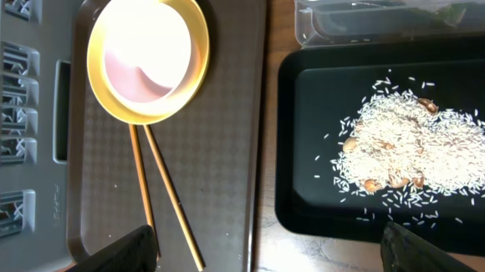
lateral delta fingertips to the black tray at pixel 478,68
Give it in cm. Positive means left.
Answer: -20.3
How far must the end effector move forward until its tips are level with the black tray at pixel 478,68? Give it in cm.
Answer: 19.4
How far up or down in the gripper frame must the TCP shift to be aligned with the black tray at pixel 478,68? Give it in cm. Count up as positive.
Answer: 3.5
